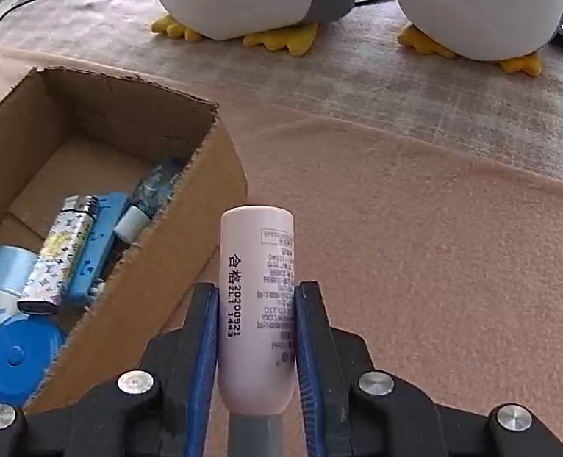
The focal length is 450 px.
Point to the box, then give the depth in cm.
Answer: [136, 110], 24.3 cm
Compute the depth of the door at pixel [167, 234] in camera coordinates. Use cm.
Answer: I can't tell, because I don't see any door.
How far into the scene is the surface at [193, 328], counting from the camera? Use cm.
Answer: 10.0 cm, roughly.
